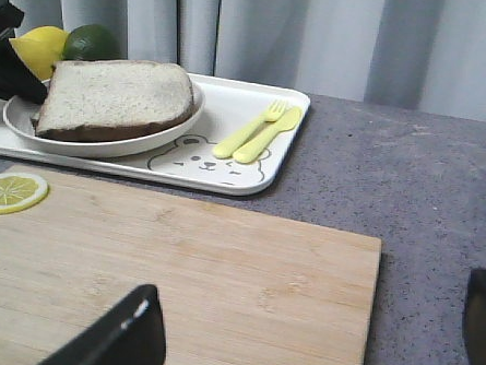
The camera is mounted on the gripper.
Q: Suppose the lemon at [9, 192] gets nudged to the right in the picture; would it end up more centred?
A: yes
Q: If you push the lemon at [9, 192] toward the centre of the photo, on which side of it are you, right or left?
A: left
